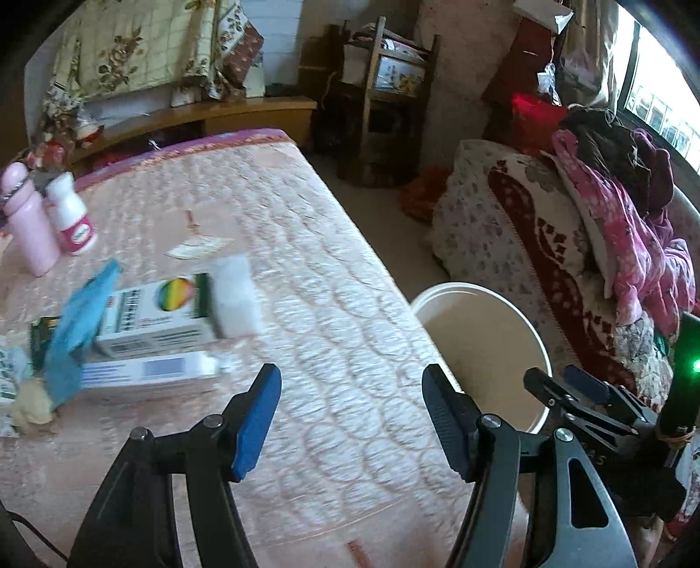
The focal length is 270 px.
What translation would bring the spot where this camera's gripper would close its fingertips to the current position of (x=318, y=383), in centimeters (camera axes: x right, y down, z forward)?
(-2.2, 2.6, 5.6)

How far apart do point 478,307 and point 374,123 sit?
3.680 feet

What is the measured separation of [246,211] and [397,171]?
1199 millimetres

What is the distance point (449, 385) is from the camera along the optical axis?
94 millimetres

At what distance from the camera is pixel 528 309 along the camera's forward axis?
23.05 inches

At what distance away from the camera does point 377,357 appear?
8.17 inches

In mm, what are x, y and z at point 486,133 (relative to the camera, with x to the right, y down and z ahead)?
(788, -951, 1171)

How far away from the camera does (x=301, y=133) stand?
1.17 m

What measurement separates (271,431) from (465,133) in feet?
5.33

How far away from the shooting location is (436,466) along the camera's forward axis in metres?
0.15

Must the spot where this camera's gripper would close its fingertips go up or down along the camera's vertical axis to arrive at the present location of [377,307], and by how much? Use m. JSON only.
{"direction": "up", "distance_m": 0.027}

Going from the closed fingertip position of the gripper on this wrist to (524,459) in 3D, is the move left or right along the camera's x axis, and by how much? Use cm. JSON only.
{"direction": "right", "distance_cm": 5.5}

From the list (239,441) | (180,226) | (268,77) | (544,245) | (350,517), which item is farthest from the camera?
(268,77)

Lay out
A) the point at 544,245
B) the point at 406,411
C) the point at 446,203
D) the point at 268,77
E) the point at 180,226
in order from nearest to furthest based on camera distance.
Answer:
the point at 406,411, the point at 180,226, the point at 544,245, the point at 446,203, the point at 268,77

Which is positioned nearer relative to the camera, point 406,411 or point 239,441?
point 239,441

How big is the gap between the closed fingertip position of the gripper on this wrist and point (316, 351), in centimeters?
7.6

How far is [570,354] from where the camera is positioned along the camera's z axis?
45.0 centimetres

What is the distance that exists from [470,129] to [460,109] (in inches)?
5.23

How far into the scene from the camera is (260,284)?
0.772 ft

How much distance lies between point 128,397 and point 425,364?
23.5cm

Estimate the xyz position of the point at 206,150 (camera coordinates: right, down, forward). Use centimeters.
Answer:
(-28.3, -29.6, 42.2)

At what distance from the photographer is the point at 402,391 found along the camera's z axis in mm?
192

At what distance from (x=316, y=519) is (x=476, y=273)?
80.7cm

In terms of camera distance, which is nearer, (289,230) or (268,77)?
(289,230)

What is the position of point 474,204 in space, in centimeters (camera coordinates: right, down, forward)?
(38.0, -28.7, 71.5)

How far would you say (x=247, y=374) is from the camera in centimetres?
18.0

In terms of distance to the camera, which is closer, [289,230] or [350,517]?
[350,517]
